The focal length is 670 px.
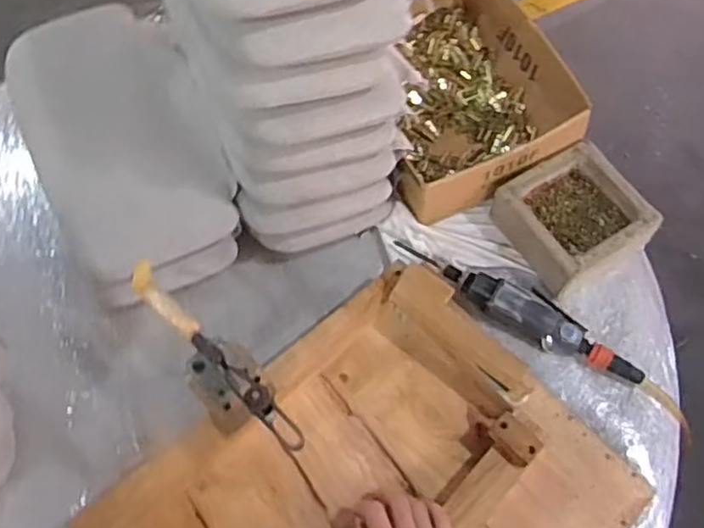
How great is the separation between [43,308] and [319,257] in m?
0.372

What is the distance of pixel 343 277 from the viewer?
3.146 ft

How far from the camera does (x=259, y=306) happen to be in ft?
3.027

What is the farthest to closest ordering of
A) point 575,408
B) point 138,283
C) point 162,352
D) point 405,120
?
point 405,120 → point 162,352 → point 575,408 → point 138,283

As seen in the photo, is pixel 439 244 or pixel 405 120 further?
pixel 405 120

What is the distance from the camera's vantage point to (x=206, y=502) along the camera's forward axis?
2.614 feet

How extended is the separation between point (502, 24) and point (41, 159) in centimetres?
72.2

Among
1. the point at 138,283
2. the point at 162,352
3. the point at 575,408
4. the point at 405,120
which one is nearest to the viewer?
the point at 138,283

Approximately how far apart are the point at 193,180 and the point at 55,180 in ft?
0.577

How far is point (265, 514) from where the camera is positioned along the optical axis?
2.585 ft

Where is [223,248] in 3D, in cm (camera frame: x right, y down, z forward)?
(-16.7, -2.2, 90.4)

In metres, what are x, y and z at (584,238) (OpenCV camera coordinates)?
(0.333, -0.037, 0.925)

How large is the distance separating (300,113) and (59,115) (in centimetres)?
37.6

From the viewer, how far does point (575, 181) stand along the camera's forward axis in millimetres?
961

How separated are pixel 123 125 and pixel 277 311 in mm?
326

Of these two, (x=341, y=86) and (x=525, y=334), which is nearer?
(x=341, y=86)

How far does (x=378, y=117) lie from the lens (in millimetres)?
775

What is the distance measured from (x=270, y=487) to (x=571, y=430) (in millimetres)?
360

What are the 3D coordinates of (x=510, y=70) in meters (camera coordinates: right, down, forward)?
(0.262, -0.319, 1.065)

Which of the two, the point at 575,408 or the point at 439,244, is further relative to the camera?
the point at 439,244

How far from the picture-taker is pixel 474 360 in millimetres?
800

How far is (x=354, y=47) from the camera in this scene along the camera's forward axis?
69.2 centimetres

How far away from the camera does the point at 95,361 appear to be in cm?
89.8
